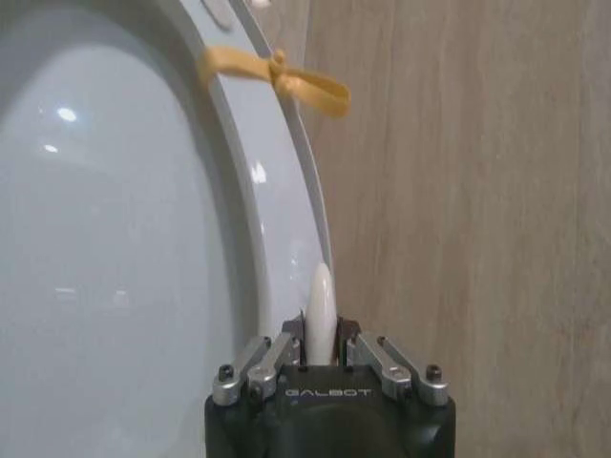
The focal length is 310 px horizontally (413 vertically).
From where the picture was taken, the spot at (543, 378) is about 40.5 centimetres away.
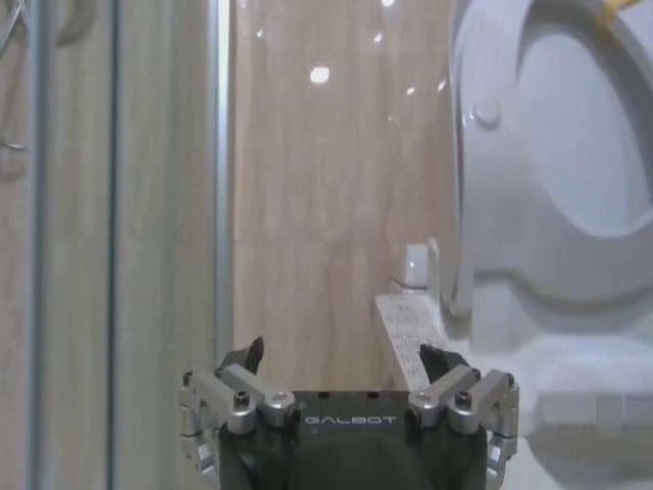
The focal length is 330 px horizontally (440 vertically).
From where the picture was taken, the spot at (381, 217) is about 72.8 centimetres away.
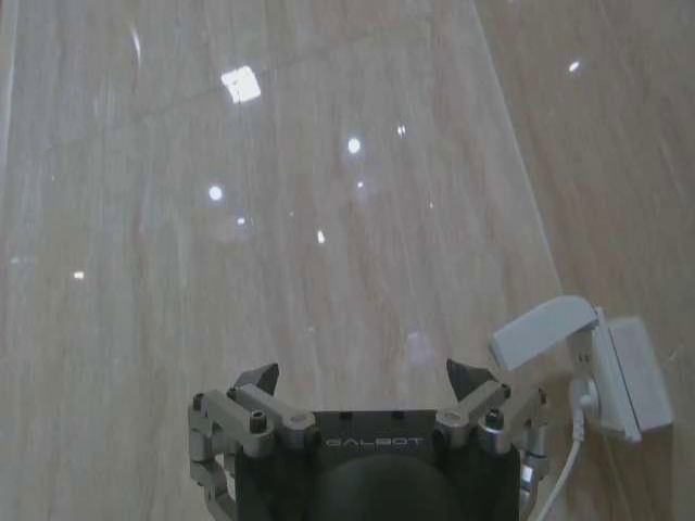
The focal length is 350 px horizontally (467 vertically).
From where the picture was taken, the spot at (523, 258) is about 53.4 centimetres away.
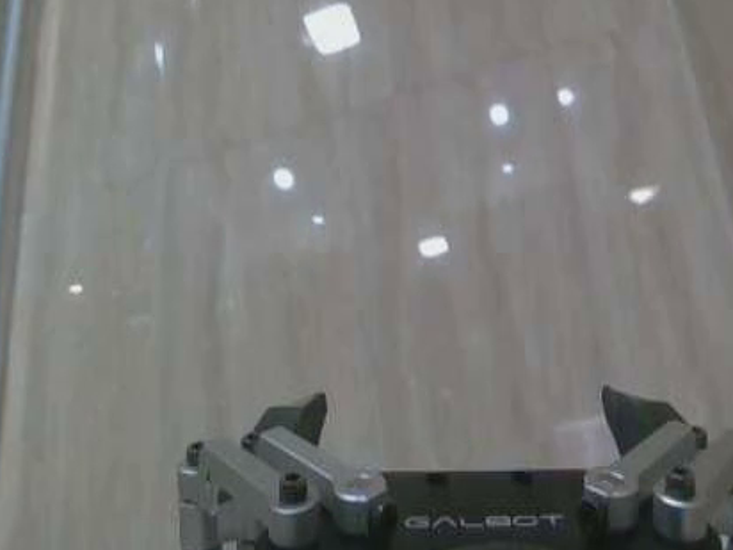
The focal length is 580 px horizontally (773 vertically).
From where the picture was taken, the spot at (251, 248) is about 85.8 centimetres away.
